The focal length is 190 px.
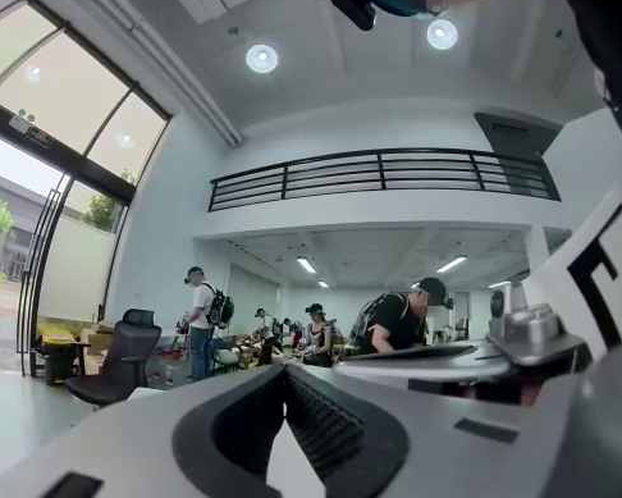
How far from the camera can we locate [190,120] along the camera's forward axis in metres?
2.963

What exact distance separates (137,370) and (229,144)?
452.9cm

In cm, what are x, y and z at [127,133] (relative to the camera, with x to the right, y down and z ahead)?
(-273.4, -191.4, 197.8)

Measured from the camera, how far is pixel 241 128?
151.77 inches

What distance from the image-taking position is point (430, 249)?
3634mm

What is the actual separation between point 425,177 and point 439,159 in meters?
0.447

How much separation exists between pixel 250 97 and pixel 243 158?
1239mm

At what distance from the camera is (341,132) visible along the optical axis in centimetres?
320.5

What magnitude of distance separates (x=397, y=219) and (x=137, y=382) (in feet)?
10.000

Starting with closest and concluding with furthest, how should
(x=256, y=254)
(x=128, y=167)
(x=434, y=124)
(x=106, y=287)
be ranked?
(x=106, y=287) < (x=128, y=167) < (x=434, y=124) < (x=256, y=254)

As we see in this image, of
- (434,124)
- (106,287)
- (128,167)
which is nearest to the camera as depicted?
(106,287)

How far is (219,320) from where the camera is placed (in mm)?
2082

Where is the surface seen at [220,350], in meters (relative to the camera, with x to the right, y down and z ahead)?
(-1.692, 1.925, 3.092)

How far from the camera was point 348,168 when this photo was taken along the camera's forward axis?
2.923 meters

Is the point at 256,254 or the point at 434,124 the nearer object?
the point at 434,124

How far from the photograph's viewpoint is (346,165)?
293.8 cm

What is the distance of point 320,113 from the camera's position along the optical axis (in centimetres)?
347.7

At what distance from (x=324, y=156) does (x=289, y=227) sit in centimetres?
135.8

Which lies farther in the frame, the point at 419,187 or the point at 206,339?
the point at 419,187

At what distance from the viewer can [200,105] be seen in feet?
9.529

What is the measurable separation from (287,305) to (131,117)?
18.854ft

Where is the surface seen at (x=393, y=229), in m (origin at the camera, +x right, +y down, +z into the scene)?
(1.353, -0.327, 3.103)

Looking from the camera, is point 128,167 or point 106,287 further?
point 128,167
